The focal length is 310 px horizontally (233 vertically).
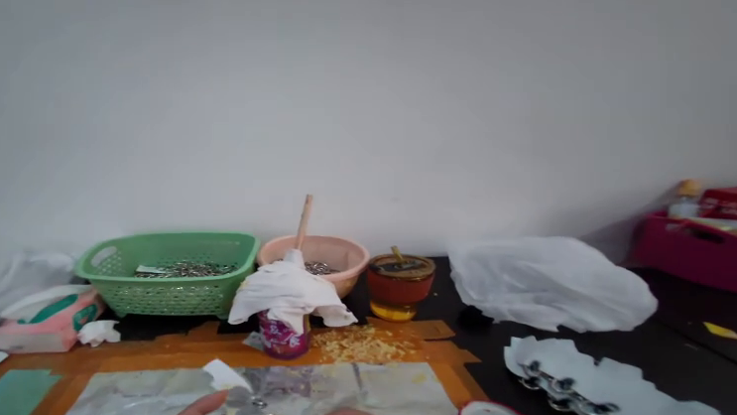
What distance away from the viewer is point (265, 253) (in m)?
0.51

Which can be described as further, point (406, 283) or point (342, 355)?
point (406, 283)

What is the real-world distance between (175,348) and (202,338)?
3.8 cm

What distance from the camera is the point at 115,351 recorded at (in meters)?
0.33

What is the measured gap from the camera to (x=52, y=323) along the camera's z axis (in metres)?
0.30

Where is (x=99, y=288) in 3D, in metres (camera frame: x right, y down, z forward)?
(-0.389, 0.159, 0.362)

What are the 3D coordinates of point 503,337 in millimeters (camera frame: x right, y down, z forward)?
(173, 236, 480)

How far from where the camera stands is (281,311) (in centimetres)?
31.2

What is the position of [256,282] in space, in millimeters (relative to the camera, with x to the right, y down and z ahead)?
(-128, 118, 341)

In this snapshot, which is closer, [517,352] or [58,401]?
[58,401]

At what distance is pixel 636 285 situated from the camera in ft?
1.77

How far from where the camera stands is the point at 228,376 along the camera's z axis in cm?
28.8

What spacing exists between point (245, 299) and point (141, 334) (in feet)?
0.71

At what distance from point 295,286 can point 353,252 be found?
241 millimetres

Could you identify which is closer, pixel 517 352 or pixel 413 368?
pixel 413 368

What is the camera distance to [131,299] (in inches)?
14.80

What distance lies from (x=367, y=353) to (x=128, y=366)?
1.011 ft

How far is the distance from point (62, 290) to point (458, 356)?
1.856 ft

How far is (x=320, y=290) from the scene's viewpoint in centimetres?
34.4

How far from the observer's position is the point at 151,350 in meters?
0.34

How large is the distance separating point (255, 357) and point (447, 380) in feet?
0.76
